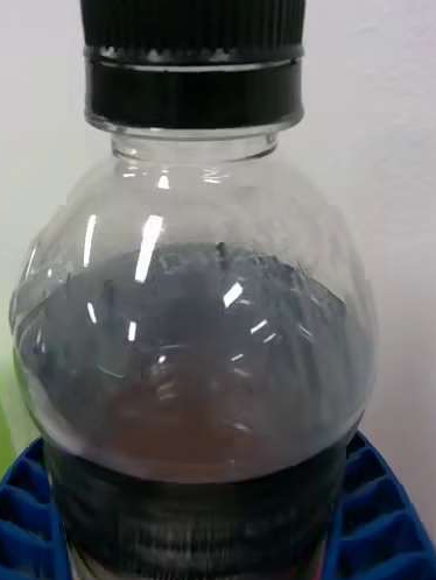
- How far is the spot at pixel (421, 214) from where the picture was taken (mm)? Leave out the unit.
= 268
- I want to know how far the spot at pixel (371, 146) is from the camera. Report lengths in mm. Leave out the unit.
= 257
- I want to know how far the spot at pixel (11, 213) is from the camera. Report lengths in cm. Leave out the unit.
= 31
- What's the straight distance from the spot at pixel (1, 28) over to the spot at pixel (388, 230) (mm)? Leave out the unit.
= 255
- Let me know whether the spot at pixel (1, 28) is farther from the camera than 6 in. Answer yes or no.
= yes
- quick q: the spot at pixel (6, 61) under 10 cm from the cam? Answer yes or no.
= no
